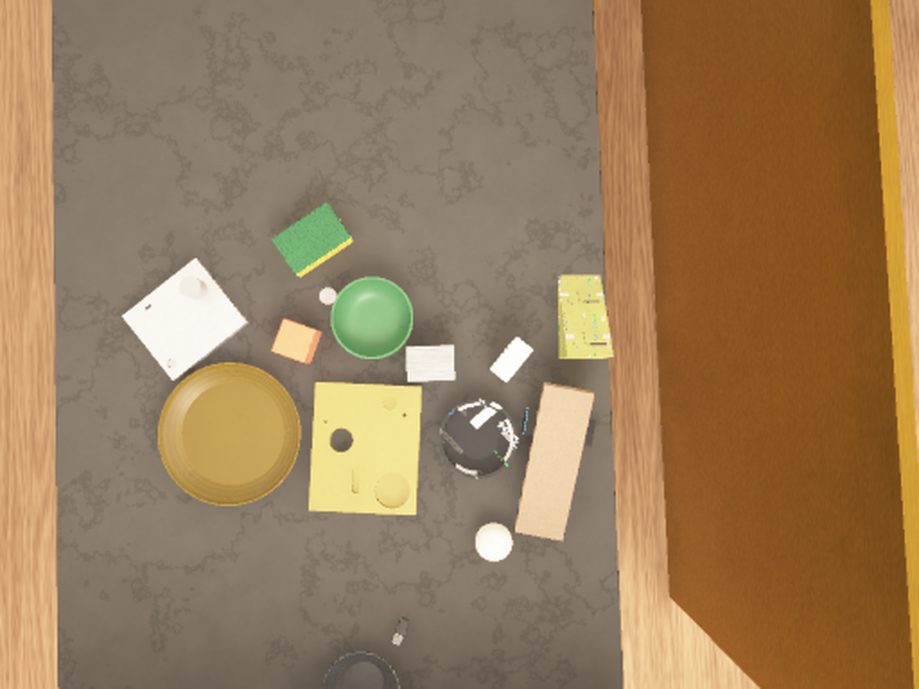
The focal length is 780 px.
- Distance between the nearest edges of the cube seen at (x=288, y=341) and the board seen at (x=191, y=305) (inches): 2.2 inches
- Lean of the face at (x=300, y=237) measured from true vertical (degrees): 90°
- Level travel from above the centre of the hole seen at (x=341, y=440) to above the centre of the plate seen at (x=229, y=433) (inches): 6.2 inches
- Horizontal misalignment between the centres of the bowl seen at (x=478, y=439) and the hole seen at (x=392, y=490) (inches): 5.6 inches
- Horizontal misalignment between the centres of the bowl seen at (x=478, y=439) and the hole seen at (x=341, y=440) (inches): 7.7 inches
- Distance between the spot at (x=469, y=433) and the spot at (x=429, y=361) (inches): 4.9 inches
